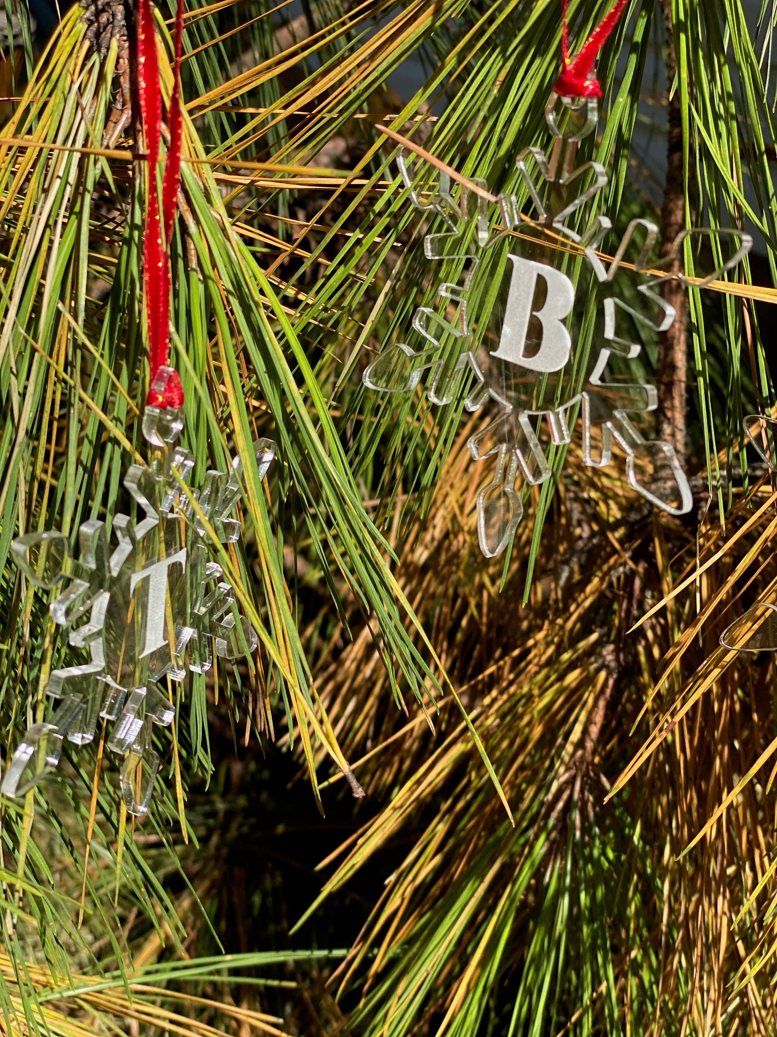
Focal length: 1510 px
Give me the range from the camera to the engraved letter b at (544, 315). Give it in meters. Tell me briefly.
Maybe 0.283m.
Estimate how far from the lens the surface at (454, 236) is. Give it in meters. Tell me briefly.
0.302m.
Range to the surface at (687, 41) (meters)? Tell me briefly.
I'd say 0.313m.
The acrylic snowflake ornament at (546, 325) — depth (meters)? Tell me briefly.
Roughly 0.282m.
depth of the surface at (580, 22)
Give it in meters. Tell me briefly.
Around 0.320m.
